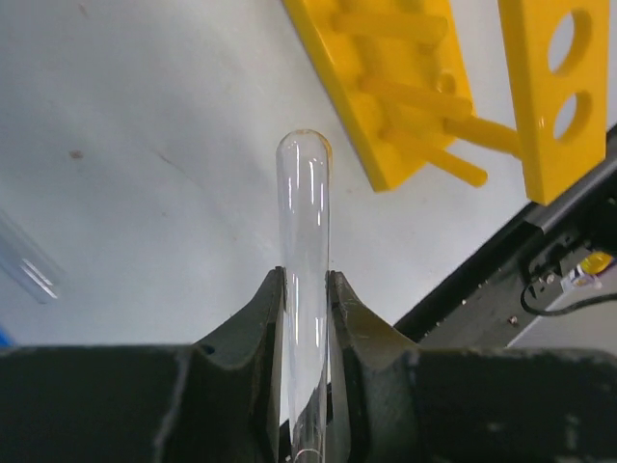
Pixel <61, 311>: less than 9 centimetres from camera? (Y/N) N
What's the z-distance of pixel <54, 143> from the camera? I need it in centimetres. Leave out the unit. 15.6
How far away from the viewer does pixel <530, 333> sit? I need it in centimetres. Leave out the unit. 42.7
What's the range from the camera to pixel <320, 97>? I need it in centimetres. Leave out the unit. 19.8
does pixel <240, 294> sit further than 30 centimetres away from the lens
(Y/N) N
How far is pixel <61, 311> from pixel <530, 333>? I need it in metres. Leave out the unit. 0.453
